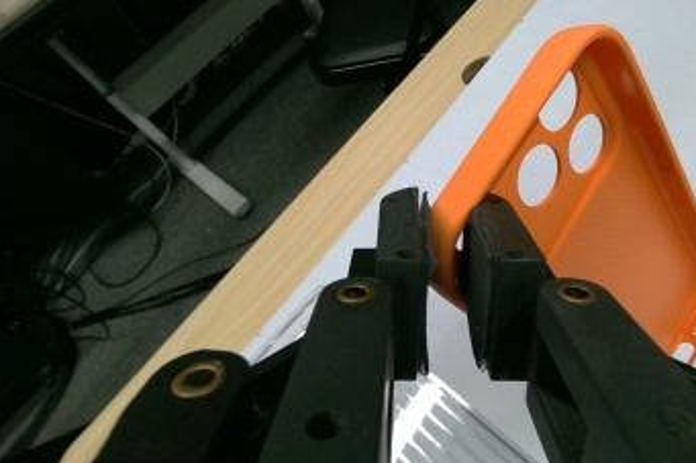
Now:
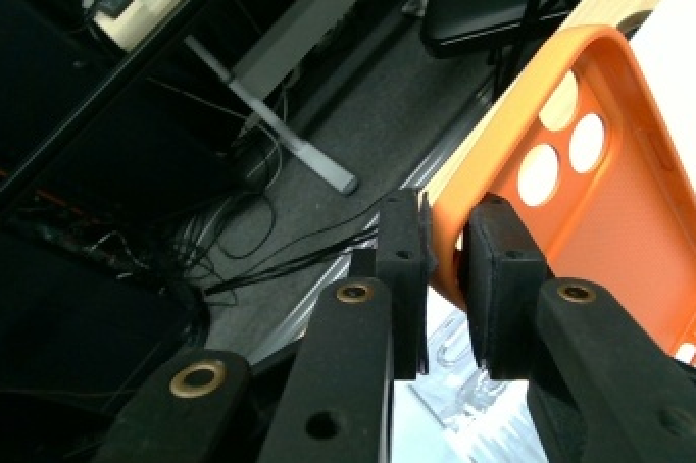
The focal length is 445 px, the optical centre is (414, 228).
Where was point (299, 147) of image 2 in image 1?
[190, 168]
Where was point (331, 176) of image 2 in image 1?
[224, 199]
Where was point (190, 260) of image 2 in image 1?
[56, 289]
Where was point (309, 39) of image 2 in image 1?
[202, 57]
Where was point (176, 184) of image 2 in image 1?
[40, 204]
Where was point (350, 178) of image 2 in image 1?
[243, 201]
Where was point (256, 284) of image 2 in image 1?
[134, 314]
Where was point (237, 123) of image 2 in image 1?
[120, 140]
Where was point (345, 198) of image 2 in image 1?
[238, 222]
